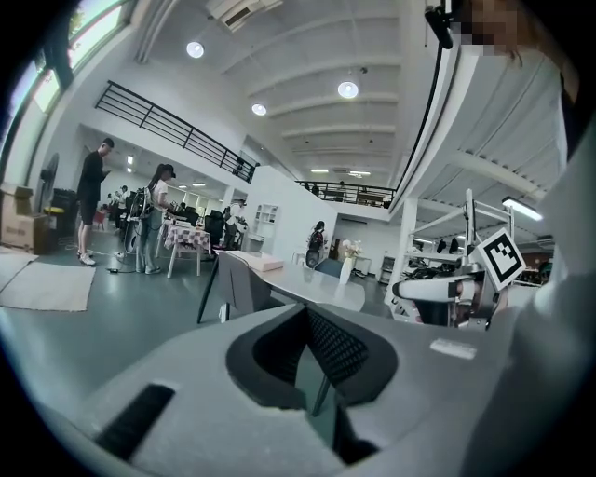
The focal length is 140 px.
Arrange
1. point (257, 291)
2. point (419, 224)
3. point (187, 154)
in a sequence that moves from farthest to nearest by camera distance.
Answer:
point (419, 224)
point (187, 154)
point (257, 291)

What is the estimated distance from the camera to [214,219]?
2.62 metres

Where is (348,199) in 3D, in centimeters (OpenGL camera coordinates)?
(203.1, 158.3, -587.3)

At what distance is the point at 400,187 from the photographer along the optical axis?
9.275 feet

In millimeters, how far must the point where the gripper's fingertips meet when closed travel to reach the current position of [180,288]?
2191

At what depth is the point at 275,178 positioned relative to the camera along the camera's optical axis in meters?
5.23

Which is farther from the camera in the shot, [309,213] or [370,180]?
[370,180]

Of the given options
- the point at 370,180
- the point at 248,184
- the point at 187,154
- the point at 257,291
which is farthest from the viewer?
the point at 370,180

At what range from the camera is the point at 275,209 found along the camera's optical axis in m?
4.95

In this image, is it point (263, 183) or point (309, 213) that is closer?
point (309, 213)

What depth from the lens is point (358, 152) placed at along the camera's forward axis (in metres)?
6.45

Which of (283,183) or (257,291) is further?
(283,183)

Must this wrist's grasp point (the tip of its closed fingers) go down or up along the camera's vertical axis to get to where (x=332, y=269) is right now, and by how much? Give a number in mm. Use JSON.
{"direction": "down", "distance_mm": 404}

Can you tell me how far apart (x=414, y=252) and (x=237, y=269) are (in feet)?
9.15

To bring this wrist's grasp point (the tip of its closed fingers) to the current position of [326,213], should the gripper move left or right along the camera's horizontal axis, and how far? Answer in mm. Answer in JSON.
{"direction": "right", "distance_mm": 755}

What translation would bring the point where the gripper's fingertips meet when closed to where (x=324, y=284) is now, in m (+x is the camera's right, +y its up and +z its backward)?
(0.148, -0.287, -0.837)

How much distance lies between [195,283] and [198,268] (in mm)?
325

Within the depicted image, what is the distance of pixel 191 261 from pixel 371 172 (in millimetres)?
9567

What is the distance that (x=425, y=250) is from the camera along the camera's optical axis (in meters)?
5.61

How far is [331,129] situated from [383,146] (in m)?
2.62

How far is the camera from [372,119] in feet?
14.53

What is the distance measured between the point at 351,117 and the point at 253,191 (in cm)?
519.2

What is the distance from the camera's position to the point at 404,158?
4.52 meters

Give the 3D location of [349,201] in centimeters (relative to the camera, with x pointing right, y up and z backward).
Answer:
(204.7, 148.4, -580.7)

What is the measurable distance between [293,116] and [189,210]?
5912 mm

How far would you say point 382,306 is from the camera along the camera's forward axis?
8.664ft

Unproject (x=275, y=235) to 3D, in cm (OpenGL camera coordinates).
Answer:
(-96.5, 2.8, -496.3)
